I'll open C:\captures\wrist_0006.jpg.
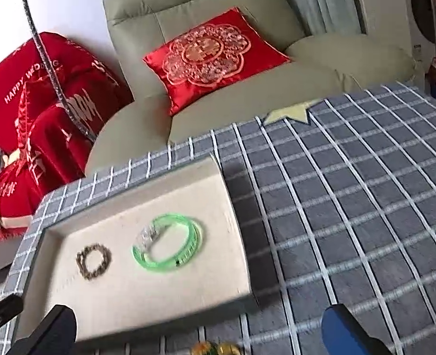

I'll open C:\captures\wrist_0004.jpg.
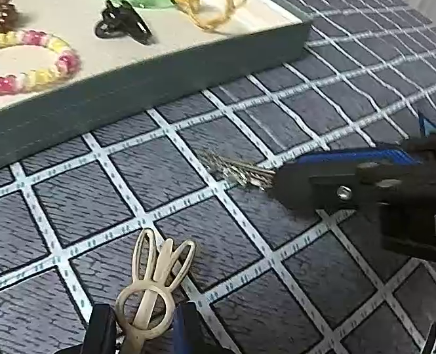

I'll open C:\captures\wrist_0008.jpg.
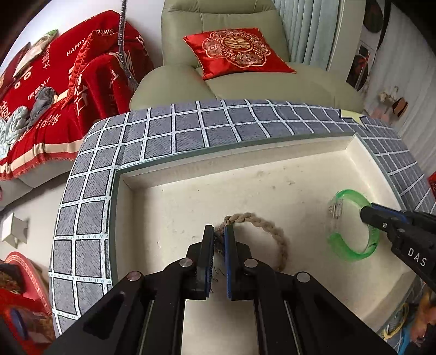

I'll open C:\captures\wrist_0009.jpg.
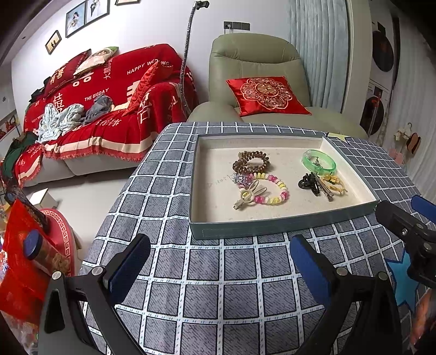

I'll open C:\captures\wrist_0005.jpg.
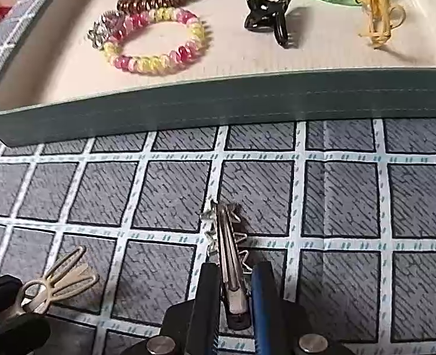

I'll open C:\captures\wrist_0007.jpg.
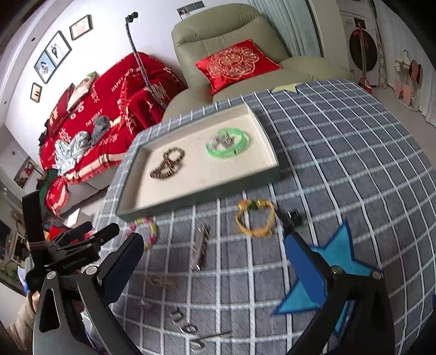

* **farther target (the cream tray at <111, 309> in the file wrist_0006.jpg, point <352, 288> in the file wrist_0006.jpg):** The cream tray at <111, 309> in the file wrist_0006.jpg.
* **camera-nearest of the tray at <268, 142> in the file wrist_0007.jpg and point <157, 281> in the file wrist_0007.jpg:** Point <157, 281> in the file wrist_0007.jpg.
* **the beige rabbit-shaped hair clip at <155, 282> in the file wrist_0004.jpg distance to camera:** 130 millimetres.
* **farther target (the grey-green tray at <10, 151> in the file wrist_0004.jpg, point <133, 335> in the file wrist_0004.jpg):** The grey-green tray at <10, 151> in the file wrist_0004.jpg.
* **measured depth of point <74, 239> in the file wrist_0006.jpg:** 397 millimetres.
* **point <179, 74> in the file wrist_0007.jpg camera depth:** 1365 millimetres.
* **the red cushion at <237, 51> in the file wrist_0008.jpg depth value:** 534 millimetres.
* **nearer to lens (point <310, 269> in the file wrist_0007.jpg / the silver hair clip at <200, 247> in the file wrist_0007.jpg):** Point <310, 269> in the file wrist_0007.jpg.
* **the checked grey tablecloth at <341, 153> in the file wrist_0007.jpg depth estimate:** 205 millimetres.
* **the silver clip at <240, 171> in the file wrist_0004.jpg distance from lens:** 200 millimetres.
